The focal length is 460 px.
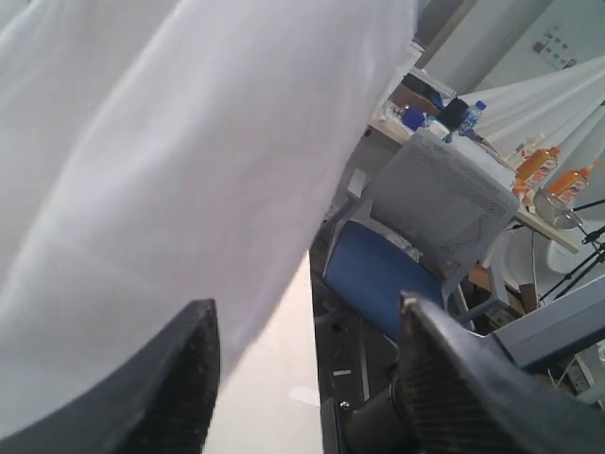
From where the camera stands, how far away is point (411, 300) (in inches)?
4.30

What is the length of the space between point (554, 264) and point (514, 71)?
1394mm

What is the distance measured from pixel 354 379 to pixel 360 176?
0.773 meters

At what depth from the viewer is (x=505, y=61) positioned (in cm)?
328.4

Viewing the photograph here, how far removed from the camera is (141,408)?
7.1cm

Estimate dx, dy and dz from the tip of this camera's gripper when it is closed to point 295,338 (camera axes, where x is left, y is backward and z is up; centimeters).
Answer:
(0.9, -49.7, -14.3)

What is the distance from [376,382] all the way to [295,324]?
1288mm

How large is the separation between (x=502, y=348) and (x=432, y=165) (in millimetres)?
1289

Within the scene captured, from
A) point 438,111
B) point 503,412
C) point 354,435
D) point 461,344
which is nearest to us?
point 503,412

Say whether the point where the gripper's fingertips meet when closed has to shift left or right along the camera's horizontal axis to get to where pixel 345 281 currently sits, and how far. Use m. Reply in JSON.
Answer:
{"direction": "right", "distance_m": 0.135}

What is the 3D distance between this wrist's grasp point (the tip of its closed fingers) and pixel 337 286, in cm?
130.6

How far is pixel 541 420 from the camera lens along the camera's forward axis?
6.4 cm

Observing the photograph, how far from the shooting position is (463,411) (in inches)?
3.06

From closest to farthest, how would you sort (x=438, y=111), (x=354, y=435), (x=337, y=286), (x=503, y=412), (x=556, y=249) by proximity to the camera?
(x=503, y=412), (x=354, y=435), (x=337, y=286), (x=438, y=111), (x=556, y=249)

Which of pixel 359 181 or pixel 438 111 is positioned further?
pixel 438 111

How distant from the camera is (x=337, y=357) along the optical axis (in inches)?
69.56

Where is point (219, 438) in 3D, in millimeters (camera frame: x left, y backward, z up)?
(79, -458, -227)

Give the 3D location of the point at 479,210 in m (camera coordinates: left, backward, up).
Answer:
(-0.649, -1.696, -0.017)

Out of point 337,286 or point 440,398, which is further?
point 337,286

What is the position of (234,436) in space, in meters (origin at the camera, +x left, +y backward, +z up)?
(0.066, -0.468, -0.230)

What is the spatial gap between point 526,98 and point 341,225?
4.067ft

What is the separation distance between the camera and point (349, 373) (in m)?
1.764

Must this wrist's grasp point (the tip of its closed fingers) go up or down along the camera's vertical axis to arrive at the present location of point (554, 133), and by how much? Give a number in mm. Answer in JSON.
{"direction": "up", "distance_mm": 392}

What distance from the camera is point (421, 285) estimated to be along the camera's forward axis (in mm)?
1709

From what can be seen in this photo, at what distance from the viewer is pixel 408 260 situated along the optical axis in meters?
1.787

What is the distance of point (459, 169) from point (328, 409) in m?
1.268
